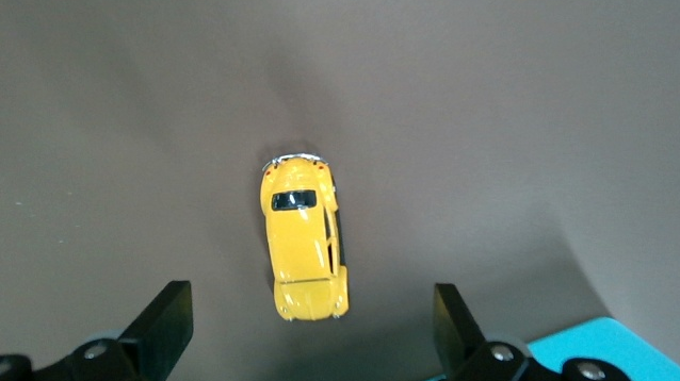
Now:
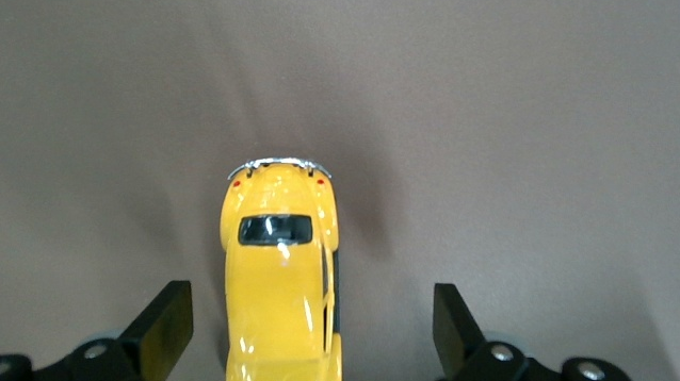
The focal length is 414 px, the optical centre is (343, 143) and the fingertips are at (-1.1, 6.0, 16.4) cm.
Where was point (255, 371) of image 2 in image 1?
[291, 291]
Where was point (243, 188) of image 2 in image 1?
[272, 176]
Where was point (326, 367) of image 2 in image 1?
[336, 285]
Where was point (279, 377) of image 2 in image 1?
[306, 293]
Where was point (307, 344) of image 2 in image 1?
[319, 267]
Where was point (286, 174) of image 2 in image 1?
[299, 164]
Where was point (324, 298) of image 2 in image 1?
[328, 240]
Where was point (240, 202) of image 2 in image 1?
[271, 185]
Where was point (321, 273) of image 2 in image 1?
[324, 224]
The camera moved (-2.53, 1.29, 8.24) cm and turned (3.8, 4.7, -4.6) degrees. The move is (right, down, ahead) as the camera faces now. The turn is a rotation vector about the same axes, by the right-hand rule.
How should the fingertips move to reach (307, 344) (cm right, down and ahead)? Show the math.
Match in image 1: (319, 267)
Lens distortion: small
Corrected for the turn = (319, 267) rotated by (-3.8, -4.7, 4.6) degrees = (272, 295)
Shift in y = 295 - 344 = -49 px
Pixels from centre = 295 - 143 = 152 px
Depth = (focal length * move down - pixels from centre * move ahead) / shift = (414 * 1.29 - 152 * 8.24) / (-49) = (534.06 - 1252.48) / (-49) = -718.42 / (-49) = 14.7 cm
Right of the camera = (x - centre x) * depth / focal length = (307 - 343) * 14.7 / 414 = -1.3 cm
Down from the camera = (y - centre y) * depth / focal length = (344 - 143) * 14.7 / 414 = 7.1 cm
From the fingertips = (right, down, depth) - fingertips = (-1.3, 7.1, 14.7) - (-1.1, 6.0, 16.4) = (-0.2, 1.1, -1.7) cm
Is that point where the fingertips would close? yes
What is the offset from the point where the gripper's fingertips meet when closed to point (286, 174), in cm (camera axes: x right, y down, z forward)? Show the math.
Match in image 1: (299, 164)
Lens distortion: small
Corrected for the turn = (299, 164) rotated by (-3.8, -4.7, 4.6) degrees = (261, 187)
Shift in x = 261 - 286 = -25 px
Pixels from centre = 261 - 343 = -82 px
Depth = (focal length * move right - pixels from centre * move ahead) / shift = (414 * (-2.53) - (-82) * 8.24) / (-25) = (-1047.42 - (-675.68)) / (-25) = -371.74 / (-25) = 14.9 cm
Right of the camera = (x - centre x) * depth / focal length = (286 - 343) * 14.9 / 414 = -2.1 cm
Down from the camera = (y - centre y) * depth / focal length = (174 - 143) * 14.9 / 414 = 1.1 cm
From the fingertips = (right, down, depth) - fingertips = (-2.1, 1.1, 14.9) - (-1.1, 6.0, 16.4) = (-1.0, -4.9, -1.5) cm
Is that point where the fingertips would close? no
